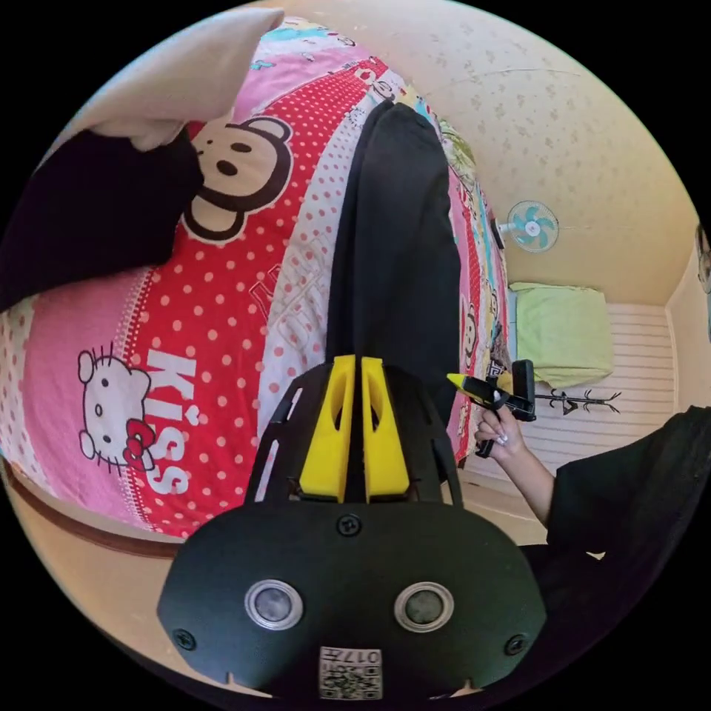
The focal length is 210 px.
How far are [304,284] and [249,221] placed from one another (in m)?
0.084

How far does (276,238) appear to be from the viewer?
173 millimetres

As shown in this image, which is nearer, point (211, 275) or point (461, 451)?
point (211, 275)

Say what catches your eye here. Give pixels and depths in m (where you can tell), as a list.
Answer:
- black long pants (400, 244)
- green cloth (563, 333)
- wall fan (531, 226)
- cartoon-print bedspread (222, 311): 0.144 m

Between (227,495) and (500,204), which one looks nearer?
(227,495)

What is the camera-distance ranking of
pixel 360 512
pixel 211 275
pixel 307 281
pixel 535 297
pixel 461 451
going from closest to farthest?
pixel 360 512 → pixel 211 275 → pixel 307 281 → pixel 461 451 → pixel 535 297

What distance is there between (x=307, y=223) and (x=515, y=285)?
2.523 m

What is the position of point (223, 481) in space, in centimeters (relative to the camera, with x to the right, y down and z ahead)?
(-11.5, 10.1, 13.8)

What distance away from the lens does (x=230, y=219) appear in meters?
0.141

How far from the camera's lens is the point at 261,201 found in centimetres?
15.7

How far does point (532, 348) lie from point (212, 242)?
2482 mm

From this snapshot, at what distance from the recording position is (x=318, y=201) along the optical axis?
201 millimetres

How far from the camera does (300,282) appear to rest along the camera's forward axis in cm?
19.4

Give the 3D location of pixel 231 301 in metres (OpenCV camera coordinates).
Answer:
(-0.105, -0.050, 0.149)

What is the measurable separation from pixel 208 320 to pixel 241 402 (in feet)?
0.234

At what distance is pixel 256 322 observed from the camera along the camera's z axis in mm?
165

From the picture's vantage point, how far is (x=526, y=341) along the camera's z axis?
5.786 ft

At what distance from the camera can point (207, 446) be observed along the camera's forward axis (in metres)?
0.131
